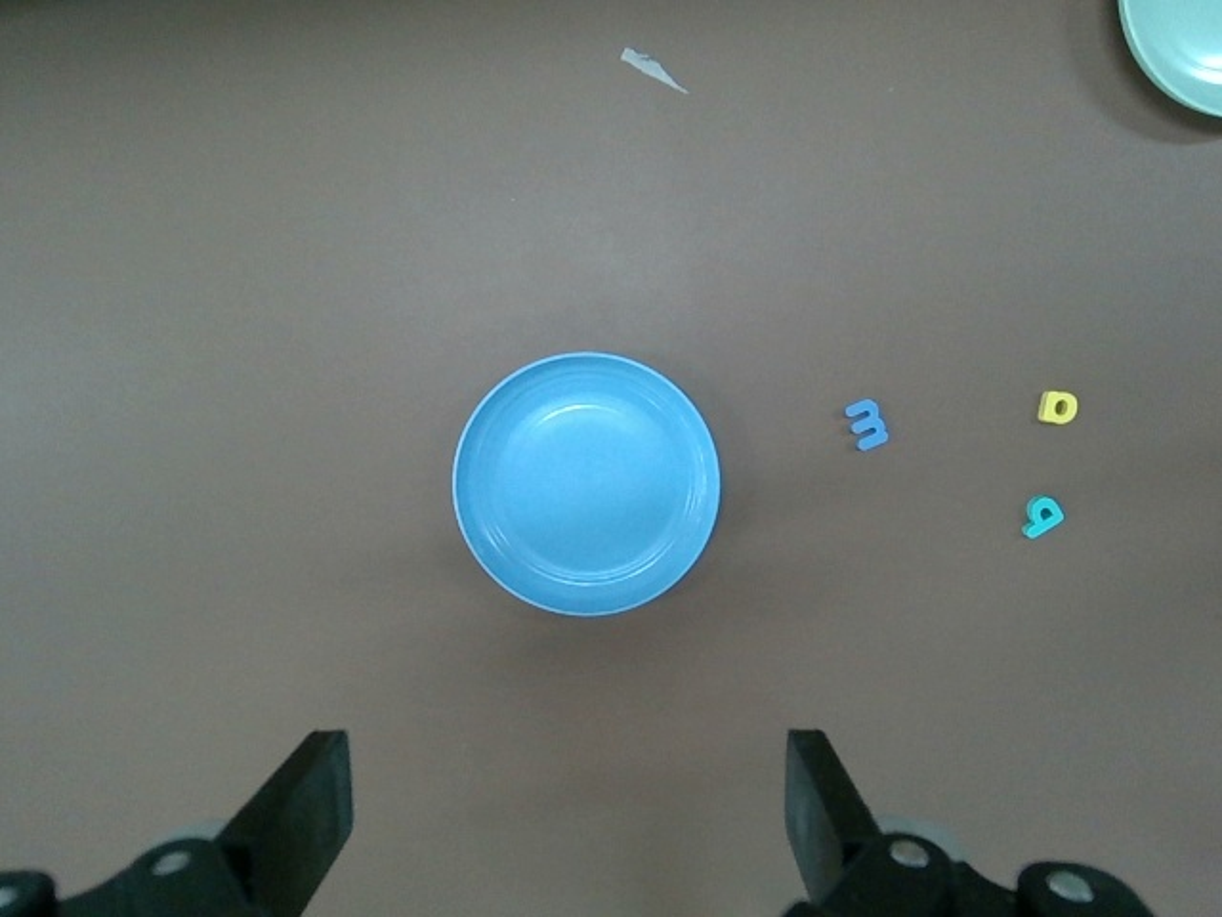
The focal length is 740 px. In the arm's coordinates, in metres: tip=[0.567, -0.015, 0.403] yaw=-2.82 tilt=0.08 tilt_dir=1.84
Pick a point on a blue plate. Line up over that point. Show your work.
Blue plate: at (587, 478)
Where the gripper would land: (605, 462)
Gap right in the image ≈ -0.015 m
Gap up in the image ≈ -0.013 m
Image right, in the arm's axes = (cos(yaw), sin(yaw)) = (cos(-2.82), sin(-2.82)) = (-0.949, -0.316)
Image up, in the arm's axes = (-sin(yaw), cos(yaw)) = (0.316, -0.949)
Move = gap right × image right + gap up × image up = -0.015 × (-0.949, -0.316) + (-0.013) × (0.316, -0.949) = (0.010, 0.017) m
New position = tip + move = (0.567, -0.015) + (0.010, 0.017) = (0.577, 0.002) m
Distance to move = √(0.010² + 0.017²) = 0.01972 m
Lined up to begin with (within 0.02 m)? 0.01972 < 0.02, so yes
